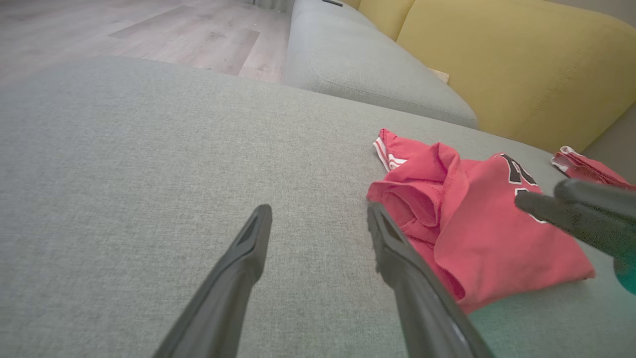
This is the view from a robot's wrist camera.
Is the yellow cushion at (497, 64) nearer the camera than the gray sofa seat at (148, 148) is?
no
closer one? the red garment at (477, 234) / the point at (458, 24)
the red garment at (477, 234)
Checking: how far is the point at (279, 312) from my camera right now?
around 14.9cm
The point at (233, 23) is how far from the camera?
around 207.8cm
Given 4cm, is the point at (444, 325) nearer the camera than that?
no
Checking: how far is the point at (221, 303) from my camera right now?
around 6.3cm
